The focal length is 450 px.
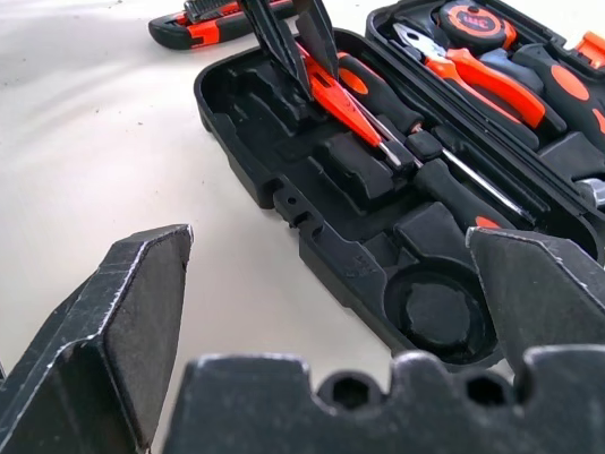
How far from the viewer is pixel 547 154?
0.27 meters

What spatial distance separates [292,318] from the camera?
216 mm

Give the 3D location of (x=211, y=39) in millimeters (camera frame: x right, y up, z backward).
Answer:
(-69, 143, -338)

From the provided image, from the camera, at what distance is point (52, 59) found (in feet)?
1.04

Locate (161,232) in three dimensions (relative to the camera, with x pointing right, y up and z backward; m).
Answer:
(-0.028, -0.001, -0.089)

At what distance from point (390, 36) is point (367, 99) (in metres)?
0.08

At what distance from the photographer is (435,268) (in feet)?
0.74

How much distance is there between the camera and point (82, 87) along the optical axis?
303mm

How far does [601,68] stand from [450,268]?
0.729ft

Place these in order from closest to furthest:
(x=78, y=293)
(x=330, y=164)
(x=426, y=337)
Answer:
(x=78, y=293) → (x=426, y=337) → (x=330, y=164)

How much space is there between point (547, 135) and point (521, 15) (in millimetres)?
125

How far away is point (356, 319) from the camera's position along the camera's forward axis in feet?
0.72

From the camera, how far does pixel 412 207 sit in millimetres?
254

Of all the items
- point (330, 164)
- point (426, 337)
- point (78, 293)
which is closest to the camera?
point (78, 293)

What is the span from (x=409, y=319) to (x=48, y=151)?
0.752 feet

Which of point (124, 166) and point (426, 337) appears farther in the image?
point (124, 166)

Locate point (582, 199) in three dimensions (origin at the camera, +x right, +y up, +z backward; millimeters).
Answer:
(156, 15, -248)

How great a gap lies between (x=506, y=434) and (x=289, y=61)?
26.4 cm

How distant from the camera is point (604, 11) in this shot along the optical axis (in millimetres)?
421

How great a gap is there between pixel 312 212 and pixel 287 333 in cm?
6.2

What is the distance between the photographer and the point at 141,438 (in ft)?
0.22

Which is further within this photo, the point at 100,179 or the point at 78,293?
the point at 100,179
